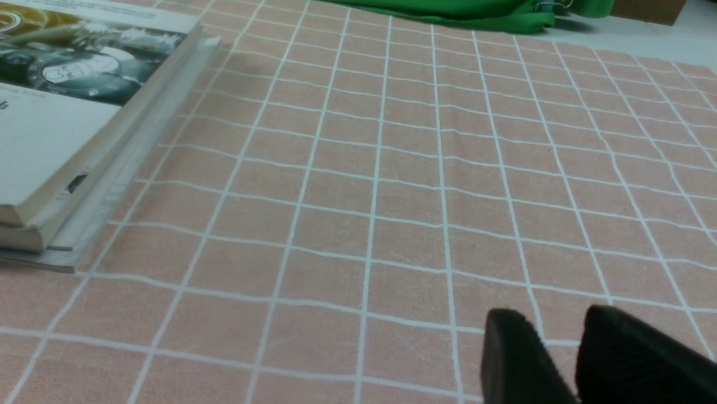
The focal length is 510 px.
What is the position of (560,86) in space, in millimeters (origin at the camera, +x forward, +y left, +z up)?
(558, -209, 136)

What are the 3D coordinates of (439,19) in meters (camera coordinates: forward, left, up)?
(0.664, -0.091, 0.250)

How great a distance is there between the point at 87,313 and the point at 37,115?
13.7cm

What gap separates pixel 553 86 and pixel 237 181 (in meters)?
0.37

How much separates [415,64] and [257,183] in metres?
0.27

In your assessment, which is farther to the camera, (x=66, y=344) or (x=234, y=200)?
(x=234, y=200)

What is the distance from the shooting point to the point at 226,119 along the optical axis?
421mm

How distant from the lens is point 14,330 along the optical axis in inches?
9.83

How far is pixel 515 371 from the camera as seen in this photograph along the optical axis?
8.7 cm

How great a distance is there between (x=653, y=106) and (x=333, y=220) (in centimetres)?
40.4

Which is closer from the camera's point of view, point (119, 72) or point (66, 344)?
point (66, 344)

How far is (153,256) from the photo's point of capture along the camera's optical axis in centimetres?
29.9

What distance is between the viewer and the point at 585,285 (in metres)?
0.33

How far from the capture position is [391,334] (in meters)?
0.28

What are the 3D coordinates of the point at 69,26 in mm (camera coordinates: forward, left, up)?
(424, 249, 154)

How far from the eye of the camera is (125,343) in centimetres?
25.3

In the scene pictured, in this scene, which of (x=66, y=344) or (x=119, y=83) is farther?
(x=119, y=83)

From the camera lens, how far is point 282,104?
452mm

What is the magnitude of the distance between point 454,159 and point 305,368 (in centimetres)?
23.1

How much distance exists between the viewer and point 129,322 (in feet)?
0.86

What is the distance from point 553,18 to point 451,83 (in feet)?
0.86
